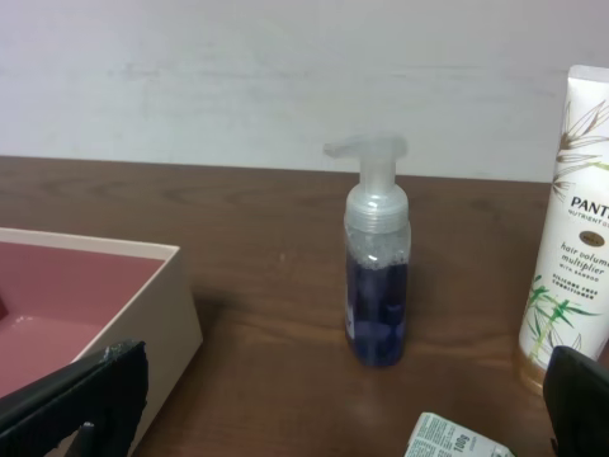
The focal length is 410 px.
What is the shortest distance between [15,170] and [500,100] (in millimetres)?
744

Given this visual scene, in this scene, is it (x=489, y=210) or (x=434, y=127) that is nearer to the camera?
(x=489, y=210)

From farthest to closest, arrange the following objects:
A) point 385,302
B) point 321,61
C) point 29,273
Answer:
1. point 321,61
2. point 29,273
3. point 385,302

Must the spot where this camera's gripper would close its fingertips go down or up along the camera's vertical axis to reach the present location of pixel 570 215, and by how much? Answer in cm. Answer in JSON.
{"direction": "up", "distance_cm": 4.2}

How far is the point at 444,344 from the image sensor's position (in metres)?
0.320

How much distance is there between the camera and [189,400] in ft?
0.971

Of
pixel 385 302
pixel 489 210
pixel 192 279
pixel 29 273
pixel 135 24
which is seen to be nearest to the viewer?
pixel 385 302

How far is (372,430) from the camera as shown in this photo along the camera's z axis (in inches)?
10.36

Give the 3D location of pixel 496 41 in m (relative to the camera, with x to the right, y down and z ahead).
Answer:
(0.233, -0.228, 0.477)

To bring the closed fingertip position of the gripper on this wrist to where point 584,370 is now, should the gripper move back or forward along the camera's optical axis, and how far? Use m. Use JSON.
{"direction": "back", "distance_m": 0.019}

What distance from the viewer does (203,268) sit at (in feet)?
1.420

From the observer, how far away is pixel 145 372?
0.102m

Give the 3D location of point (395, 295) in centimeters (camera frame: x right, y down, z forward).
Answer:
(6.2, 4.5, 27.6)

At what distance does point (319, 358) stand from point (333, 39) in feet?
1.327

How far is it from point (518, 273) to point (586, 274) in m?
0.179

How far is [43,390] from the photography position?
0.239 feet

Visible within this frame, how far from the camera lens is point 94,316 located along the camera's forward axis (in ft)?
1.185

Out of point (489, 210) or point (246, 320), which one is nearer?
point (246, 320)

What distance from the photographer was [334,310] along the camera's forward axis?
36.5 cm

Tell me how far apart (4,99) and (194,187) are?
0.383 metres

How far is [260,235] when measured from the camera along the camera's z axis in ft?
1.579

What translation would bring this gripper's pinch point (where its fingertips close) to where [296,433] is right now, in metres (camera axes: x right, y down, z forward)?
(-0.013, 0.098, 0.172)

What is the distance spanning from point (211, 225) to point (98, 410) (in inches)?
17.11

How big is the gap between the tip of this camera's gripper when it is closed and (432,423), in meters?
0.172

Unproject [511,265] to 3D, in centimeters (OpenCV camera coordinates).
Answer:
(21.2, 3.8, 40.2)

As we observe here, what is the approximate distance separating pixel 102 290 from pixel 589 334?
0.349 meters

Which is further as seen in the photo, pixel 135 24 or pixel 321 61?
pixel 135 24
